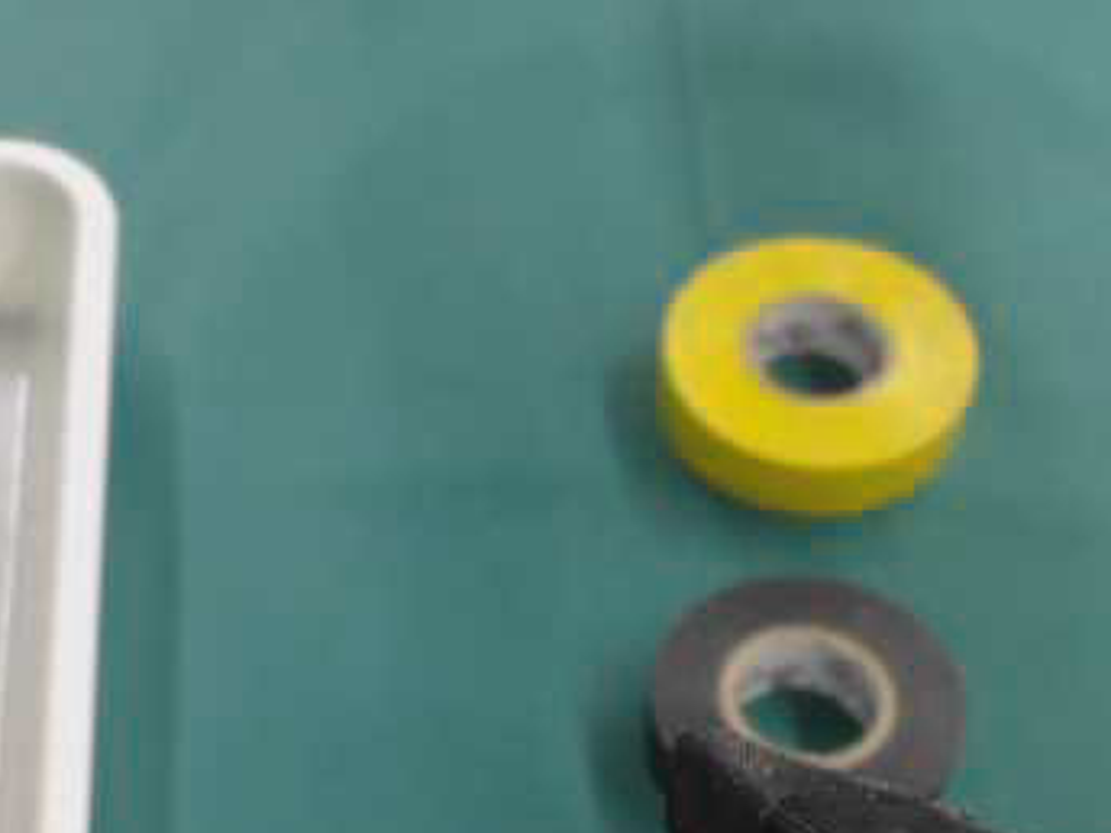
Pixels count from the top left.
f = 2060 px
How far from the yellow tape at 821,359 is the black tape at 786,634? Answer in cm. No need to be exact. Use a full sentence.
The 3D distance between the black tape at 786,634 and the yellow tape at 821,359 comes to 10 cm.
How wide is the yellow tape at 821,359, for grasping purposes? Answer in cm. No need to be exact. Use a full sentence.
The real width of the yellow tape at 821,359 is roughly 7 cm.
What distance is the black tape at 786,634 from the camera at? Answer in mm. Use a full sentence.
The range from the camera to the black tape at 786,634 is 449 mm.
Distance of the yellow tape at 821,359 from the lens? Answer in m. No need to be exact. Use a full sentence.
The distance between the lens and the yellow tape at 821,359 is 0.51 m.
